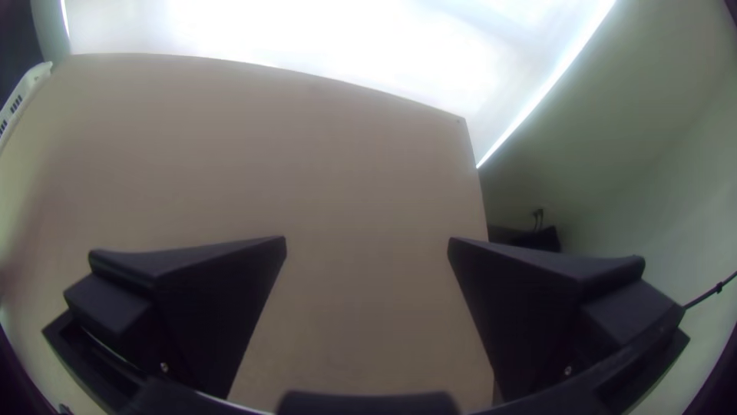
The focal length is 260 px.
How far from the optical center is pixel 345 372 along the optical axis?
228mm

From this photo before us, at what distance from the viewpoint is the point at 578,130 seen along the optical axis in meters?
0.707

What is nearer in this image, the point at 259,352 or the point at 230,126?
the point at 259,352

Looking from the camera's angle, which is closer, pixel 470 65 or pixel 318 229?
pixel 318 229

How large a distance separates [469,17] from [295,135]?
1.622ft

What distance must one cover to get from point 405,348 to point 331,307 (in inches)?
4.00

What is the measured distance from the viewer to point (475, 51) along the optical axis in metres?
0.587

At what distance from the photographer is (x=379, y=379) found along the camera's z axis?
23.1 centimetres

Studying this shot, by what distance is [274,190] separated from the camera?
325 millimetres

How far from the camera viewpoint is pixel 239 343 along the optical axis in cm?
6.4

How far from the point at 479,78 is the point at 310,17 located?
0.478 m

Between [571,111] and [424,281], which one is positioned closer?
[424,281]

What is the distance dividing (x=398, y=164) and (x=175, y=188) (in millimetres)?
329

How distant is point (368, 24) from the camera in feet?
1.884

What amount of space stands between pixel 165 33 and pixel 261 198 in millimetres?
774

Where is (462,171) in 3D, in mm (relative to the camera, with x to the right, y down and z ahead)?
(161, -8, 437)

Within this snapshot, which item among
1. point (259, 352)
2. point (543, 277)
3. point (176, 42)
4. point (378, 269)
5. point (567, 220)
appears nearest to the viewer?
point (543, 277)

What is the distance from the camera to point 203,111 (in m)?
0.358

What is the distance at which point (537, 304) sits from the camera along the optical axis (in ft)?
0.166

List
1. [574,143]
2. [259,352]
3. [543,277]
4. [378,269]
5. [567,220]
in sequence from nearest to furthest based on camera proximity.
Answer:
1. [543,277]
2. [259,352]
3. [378,269]
4. [574,143]
5. [567,220]

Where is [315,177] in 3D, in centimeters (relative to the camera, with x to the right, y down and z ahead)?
(-7.2, 0.2, 35.3)

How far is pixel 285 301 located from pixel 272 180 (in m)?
0.155

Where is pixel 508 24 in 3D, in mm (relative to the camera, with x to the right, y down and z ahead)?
(344, -375, 505)
